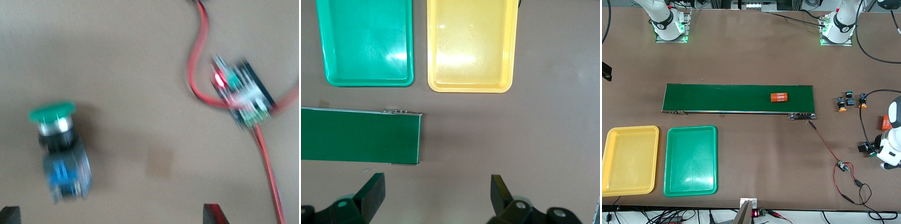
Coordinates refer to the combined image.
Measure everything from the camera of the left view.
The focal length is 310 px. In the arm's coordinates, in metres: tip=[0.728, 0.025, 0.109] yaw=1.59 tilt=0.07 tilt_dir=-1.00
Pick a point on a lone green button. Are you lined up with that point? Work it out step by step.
Lone green button: pixel (60, 154)
Spot straight below the gripper: (130, 146)
Gap right in the picture: about -0.055 m
Gap up in the picture: about 0.003 m
Picture right, in the arm's axes = (cos(yaw), sin(yaw)) = (cos(1.59), sin(1.59)) = (-0.019, 1.000)
Picture up, in the arm's axes = (-sin(yaw), cos(yaw)) = (-1.000, -0.019)
Move = gap right * picture right + gap up * picture up = -0.055 * (-0.019, 1.000) + 0.003 * (-1.000, -0.019) = (-0.002, -0.055) m
Goal = tip + move = (0.728, 0.025) + (-0.002, -0.055) = (0.726, -0.030) m
Distance to move = sqrt((-0.002)^2 + (-0.055)^2) = 0.055 m
Lined up (within 0.02 m)? 0.055 >= 0.02, so no
